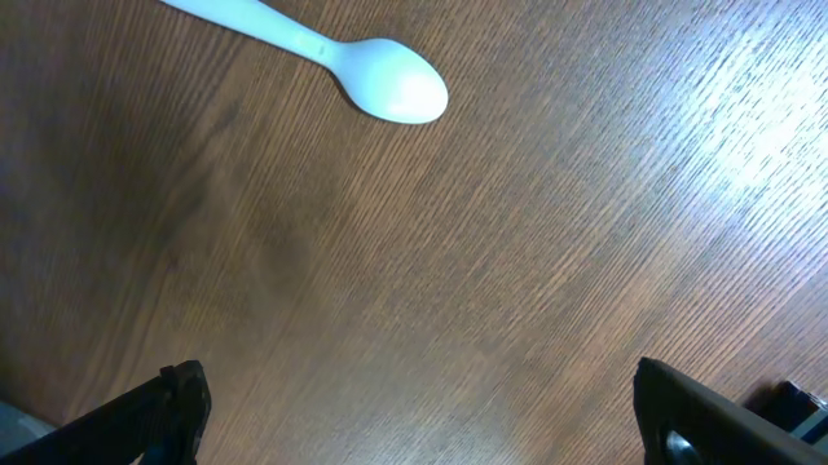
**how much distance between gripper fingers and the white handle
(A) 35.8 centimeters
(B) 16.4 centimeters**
(B)

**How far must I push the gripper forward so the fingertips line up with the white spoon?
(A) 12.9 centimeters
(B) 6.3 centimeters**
(A)

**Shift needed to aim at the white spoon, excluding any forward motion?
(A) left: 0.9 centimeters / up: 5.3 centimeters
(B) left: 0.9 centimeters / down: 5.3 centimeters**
(A)

